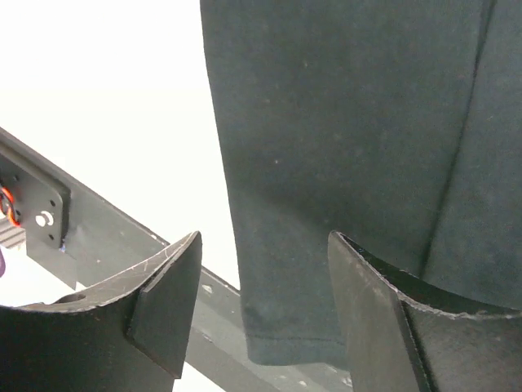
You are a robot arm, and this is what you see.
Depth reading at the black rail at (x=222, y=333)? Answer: Roughly 257 millimetres.
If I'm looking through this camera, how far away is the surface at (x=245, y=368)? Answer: Roughly 261 millimetres.
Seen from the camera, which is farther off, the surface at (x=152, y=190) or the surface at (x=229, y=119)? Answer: The surface at (x=152, y=190).
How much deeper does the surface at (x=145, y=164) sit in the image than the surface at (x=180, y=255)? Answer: Roughly 109 millimetres.
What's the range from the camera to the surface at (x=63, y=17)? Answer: Roughly 199 millimetres.
